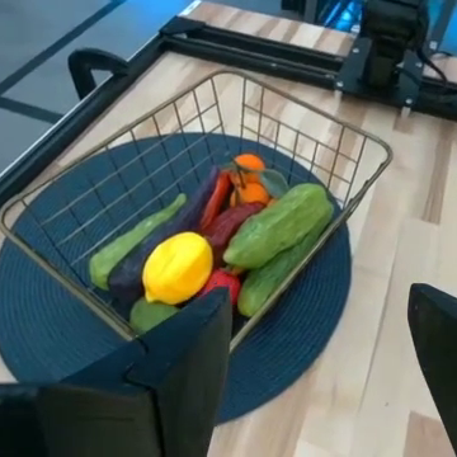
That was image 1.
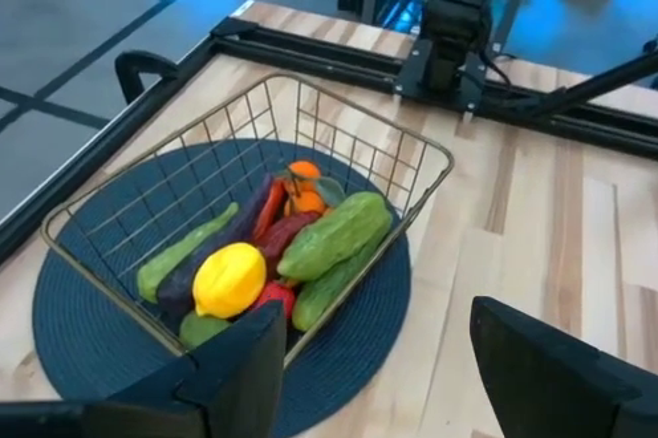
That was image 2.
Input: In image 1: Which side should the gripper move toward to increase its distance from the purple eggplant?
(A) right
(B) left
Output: (A)
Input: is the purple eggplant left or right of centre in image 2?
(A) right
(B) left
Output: (B)
